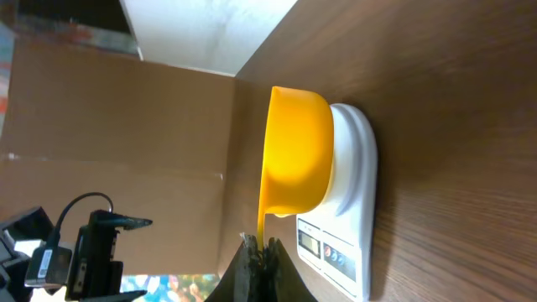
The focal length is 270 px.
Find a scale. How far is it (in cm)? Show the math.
Position in the image: (334, 226)
Edges: (331, 283), (342, 104)
Size in pixels = sqrt((342 - 331)^2 + (283 - 104)^2) = 179 px
Actual size ≈ 21.8 cm
Depth = focal length * actual size / size in pixels = 270 * 21.8 / 179 = 32.9 cm
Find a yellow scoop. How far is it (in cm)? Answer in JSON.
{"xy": [299, 134], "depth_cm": 11.7}
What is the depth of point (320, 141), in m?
0.118
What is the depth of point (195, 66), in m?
1.066
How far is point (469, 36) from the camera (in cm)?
21.5
